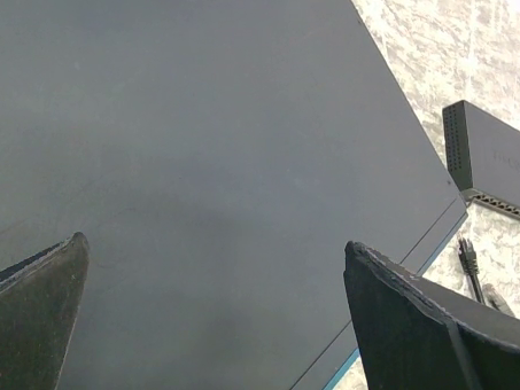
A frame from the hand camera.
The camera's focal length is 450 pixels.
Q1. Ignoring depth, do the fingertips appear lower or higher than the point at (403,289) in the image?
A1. In the image, the fingertips appear higher than the point at (403,289).

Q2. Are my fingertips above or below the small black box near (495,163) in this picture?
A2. In the picture, the fingertips are below the small black box near (495,163).

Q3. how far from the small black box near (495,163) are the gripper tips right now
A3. Looks like 42.6 centimeters.

